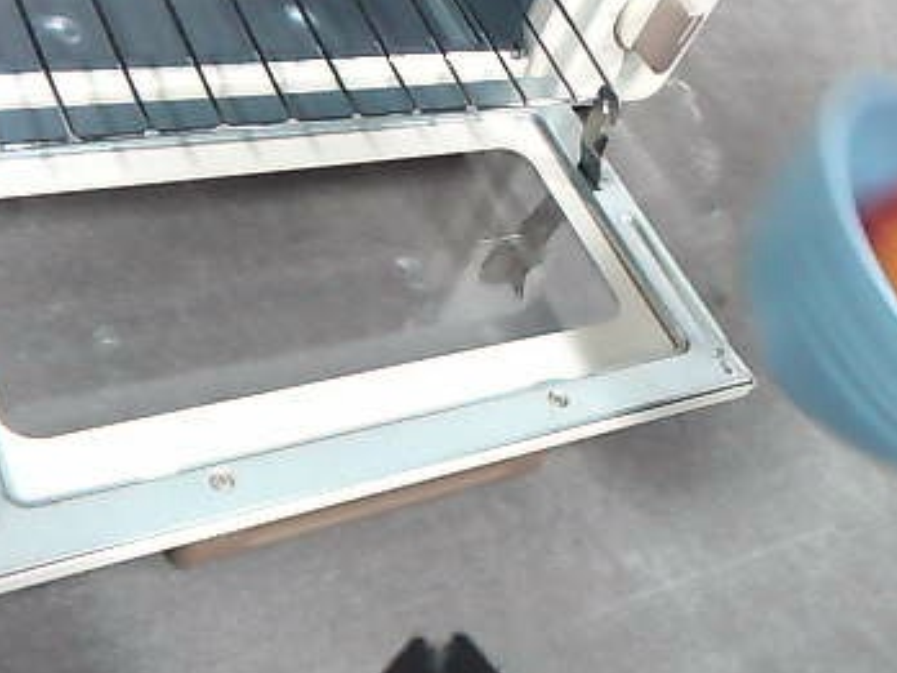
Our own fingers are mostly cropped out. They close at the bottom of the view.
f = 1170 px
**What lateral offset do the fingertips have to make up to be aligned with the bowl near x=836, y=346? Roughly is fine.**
11 centimetres right

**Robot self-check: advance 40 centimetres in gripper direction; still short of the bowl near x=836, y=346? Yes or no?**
no

